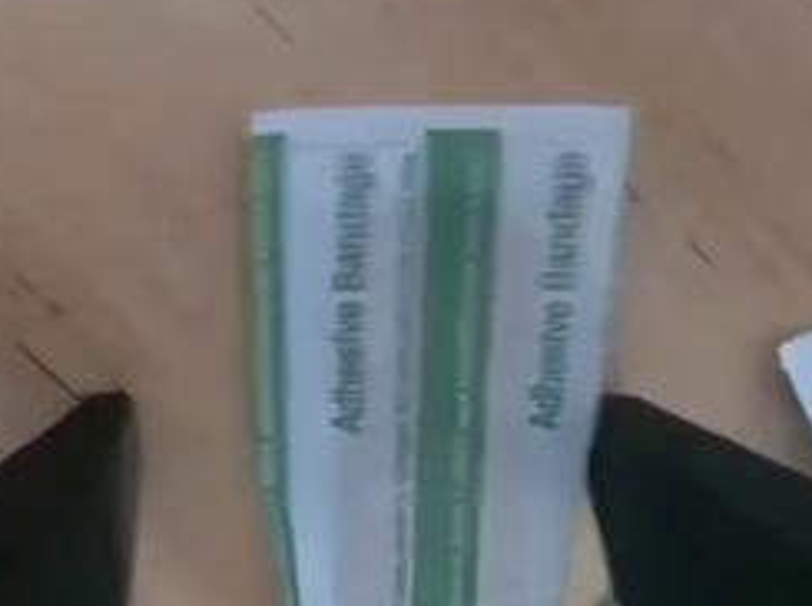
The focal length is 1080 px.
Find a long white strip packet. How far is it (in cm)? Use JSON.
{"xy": [435, 210], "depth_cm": 9.6}
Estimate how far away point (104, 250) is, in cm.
9.8
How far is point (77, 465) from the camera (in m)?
0.087
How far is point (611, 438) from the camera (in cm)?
10.3
